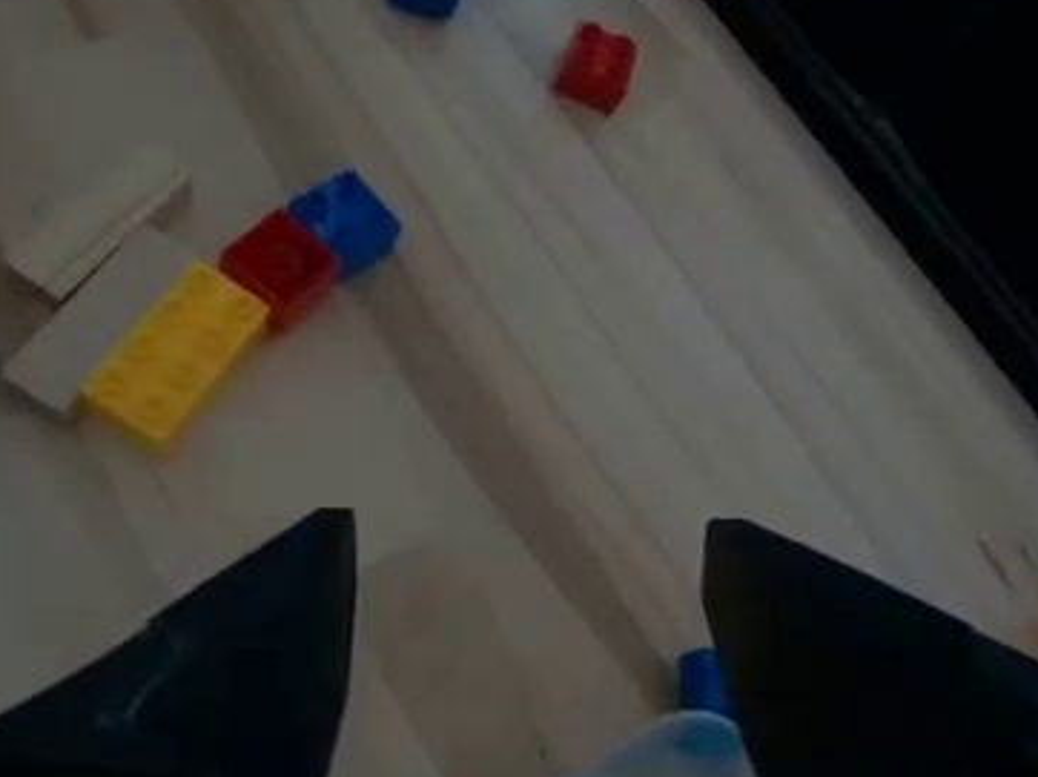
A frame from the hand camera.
Along its longest axis, the yellow-orange brick at (173, 356) measures six centimetres.
Measured across, the yellow-orange brick at (173, 356) comes to three centimetres.
From the image, the width of the small blue brick at (345, 213) is estimated at four centimetres.
Along the camera's viewing axis, the yellow-orange brick at (173, 356) is thirty-one centimetres out.
